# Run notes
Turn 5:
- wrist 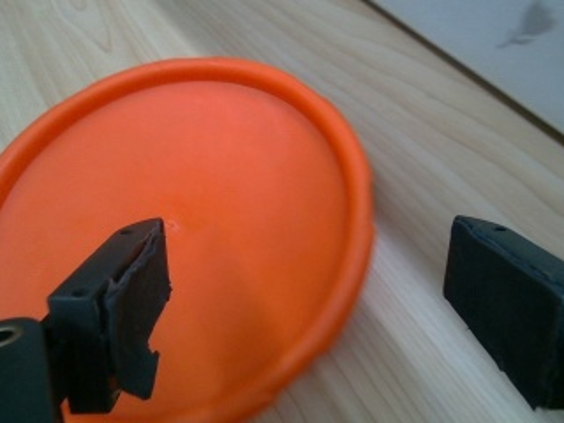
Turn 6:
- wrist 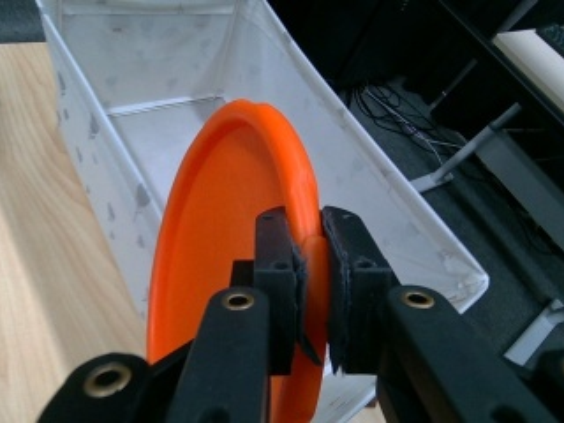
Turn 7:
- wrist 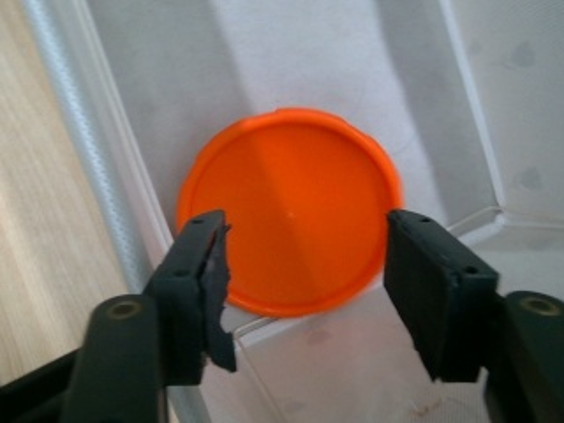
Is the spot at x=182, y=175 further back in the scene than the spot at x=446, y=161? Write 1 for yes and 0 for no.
0

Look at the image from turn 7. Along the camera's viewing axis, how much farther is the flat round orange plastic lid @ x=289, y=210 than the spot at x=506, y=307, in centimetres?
17.3 cm.

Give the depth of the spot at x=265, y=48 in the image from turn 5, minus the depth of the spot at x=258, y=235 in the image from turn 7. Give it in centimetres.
-4.0 cm.

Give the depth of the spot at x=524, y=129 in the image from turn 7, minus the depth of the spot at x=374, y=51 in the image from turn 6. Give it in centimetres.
-156.4 cm.

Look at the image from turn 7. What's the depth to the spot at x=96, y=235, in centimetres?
25.8 cm.

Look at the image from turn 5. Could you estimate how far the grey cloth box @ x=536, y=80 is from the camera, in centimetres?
14.7 cm.

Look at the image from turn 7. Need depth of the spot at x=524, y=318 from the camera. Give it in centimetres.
6.4 cm.

